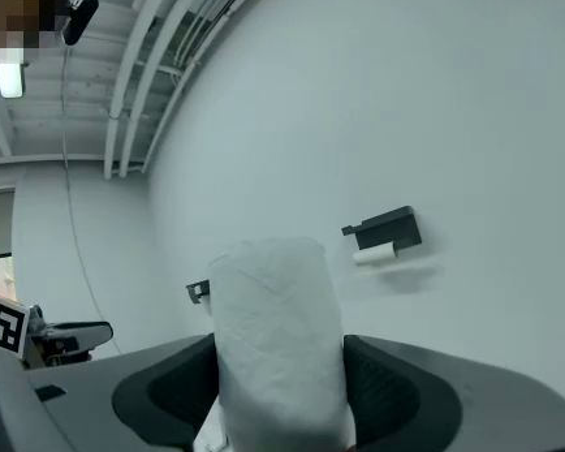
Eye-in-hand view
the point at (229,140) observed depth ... 95.7 cm
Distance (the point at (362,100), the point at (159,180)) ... 195.5 cm
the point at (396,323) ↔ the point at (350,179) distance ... 45.2 cm
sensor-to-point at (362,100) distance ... 52.1 cm
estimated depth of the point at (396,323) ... 49.3 cm
